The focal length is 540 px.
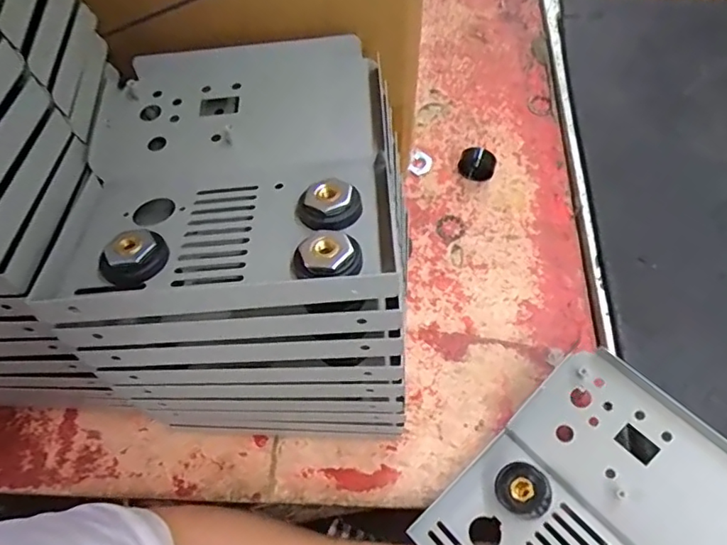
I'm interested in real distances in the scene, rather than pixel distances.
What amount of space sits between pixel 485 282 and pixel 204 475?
0.25m

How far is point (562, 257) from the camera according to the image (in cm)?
42.9

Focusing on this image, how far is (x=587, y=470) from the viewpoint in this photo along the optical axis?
0.34 metres

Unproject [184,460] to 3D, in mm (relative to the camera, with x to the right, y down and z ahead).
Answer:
(-124, 131, 379)

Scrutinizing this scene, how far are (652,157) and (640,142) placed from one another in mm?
17

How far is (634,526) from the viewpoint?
32.0 centimetres

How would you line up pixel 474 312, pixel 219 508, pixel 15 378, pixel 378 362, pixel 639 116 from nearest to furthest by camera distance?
pixel 378 362 < pixel 15 378 < pixel 219 508 < pixel 474 312 < pixel 639 116

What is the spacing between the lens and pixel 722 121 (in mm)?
474

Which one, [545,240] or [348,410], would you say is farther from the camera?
[545,240]

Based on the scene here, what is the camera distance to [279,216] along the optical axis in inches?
10.87

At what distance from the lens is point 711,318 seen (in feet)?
1.27

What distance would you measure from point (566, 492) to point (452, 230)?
208 millimetres

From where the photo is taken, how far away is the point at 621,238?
0.42m

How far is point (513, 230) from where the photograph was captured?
1.457 feet

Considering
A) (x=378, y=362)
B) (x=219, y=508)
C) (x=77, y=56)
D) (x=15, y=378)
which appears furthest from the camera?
(x=219, y=508)

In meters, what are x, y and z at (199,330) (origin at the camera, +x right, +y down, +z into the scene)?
(-0.073, 0.026, 0.243)

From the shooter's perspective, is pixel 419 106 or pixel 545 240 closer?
pixel 545 240

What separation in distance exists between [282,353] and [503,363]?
7.82 inches

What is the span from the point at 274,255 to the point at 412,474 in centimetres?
19.5

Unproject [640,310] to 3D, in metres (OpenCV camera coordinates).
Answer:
(0.200, 0.027, 0.392)

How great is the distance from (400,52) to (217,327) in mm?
211

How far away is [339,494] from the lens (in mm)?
363
